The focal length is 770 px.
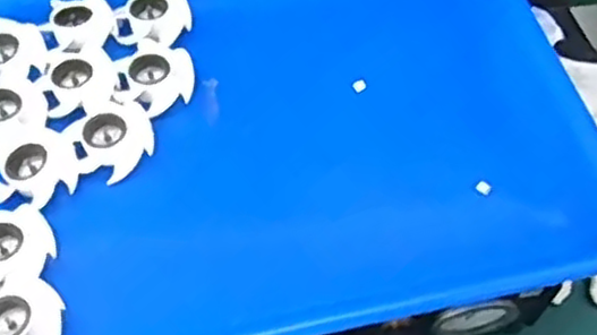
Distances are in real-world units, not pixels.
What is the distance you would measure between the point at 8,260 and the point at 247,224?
0.115m

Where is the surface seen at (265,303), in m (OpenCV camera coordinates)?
(-0.016, 0.065, 0.370)

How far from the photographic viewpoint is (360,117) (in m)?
0.420

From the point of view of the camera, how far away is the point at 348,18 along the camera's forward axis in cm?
43.7

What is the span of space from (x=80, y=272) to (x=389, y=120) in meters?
0.178

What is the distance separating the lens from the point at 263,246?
387mm

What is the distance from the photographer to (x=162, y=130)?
1.343ft

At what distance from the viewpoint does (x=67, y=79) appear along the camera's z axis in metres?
0.412

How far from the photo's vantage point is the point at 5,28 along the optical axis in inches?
16.71

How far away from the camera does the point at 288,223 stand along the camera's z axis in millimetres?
394

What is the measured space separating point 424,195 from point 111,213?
0.159m

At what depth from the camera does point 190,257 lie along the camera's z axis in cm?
37.9

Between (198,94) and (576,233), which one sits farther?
(198,94)

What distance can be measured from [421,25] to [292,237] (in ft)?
0.466

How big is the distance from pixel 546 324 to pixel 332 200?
0.138 metres

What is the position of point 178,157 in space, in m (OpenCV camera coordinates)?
(-0.064, -0.005, 0.404)

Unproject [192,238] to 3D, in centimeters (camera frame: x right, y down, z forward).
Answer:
(-5.3, 3.5, 38.4)

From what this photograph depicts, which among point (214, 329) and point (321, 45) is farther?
point (321, 45)

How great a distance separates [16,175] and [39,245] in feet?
0.130

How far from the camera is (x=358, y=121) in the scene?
41.9 cm
